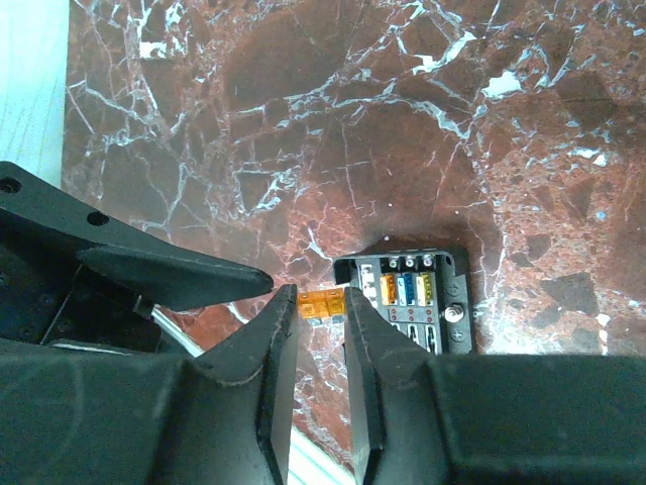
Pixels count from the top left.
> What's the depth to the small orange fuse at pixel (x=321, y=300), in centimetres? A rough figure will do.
It's about 14 centimetres away.
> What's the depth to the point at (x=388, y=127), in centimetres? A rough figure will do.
It's about 28 centimetres away.
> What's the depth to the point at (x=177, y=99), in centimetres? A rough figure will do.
It's about 41 centimetres away.
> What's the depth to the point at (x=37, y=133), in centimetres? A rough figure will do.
It's about 58 centimetres away.
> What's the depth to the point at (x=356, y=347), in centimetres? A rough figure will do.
It's about 9 centimetres away.
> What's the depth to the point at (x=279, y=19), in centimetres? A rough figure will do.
It's about 33 centimetres away.
